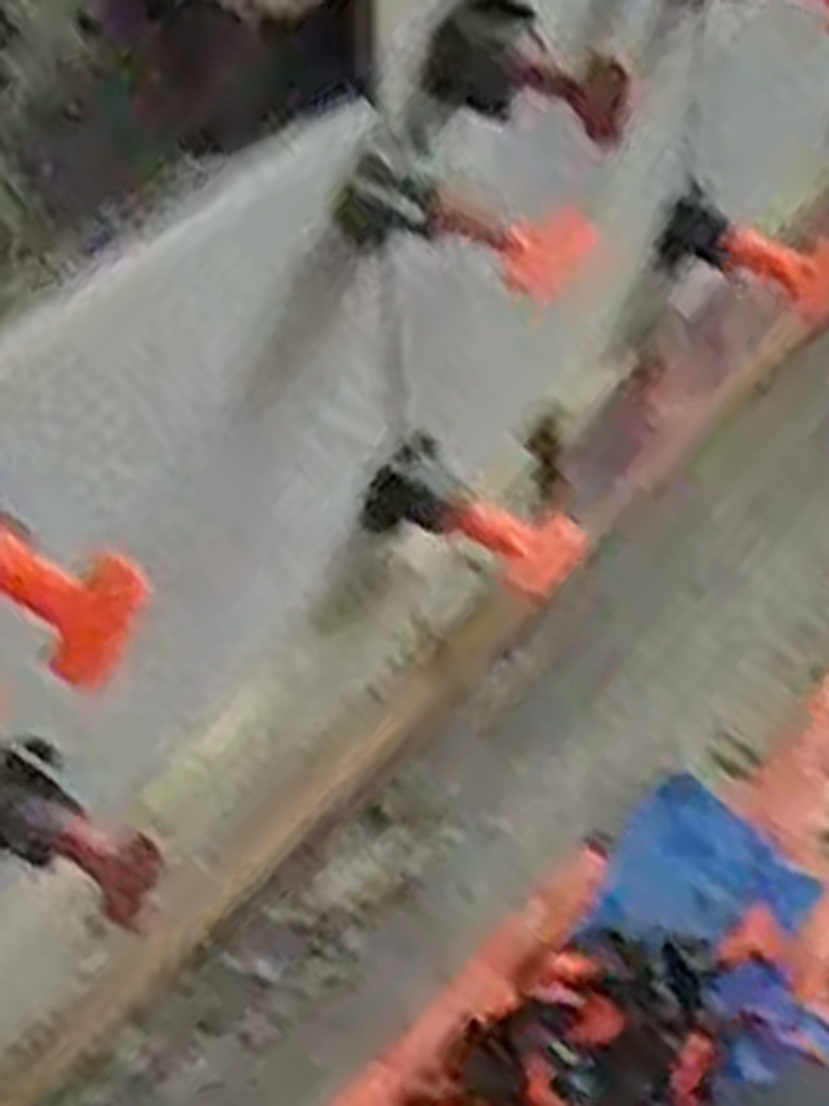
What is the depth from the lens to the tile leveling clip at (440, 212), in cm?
45.4
